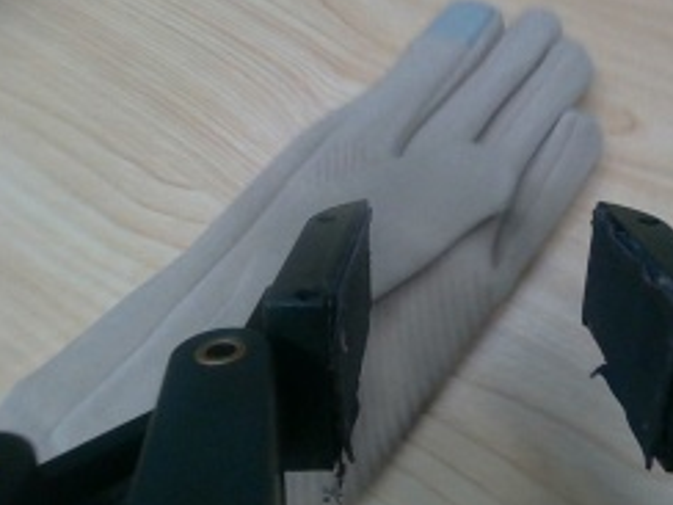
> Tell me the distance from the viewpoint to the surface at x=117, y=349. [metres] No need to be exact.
Roughly 0.17 m from the viewpoint.
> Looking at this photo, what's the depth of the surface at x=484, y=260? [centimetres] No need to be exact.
Approximately 16 cm.
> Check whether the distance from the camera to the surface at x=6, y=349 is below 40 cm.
yep
